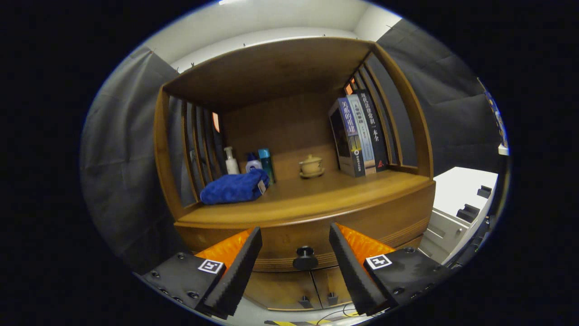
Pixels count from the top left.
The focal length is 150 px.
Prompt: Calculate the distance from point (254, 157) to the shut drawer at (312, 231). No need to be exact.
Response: Estimated: 43cm.

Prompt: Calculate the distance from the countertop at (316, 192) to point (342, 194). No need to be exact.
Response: Estimated: 7cm.

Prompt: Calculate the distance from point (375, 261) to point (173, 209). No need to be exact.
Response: Estimated: 39cm.

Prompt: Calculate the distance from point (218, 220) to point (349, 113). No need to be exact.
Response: Estimated: 44cm.

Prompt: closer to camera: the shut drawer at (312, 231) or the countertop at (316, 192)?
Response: Should be the shut drawer.

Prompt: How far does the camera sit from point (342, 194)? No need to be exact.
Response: That's 28cm.

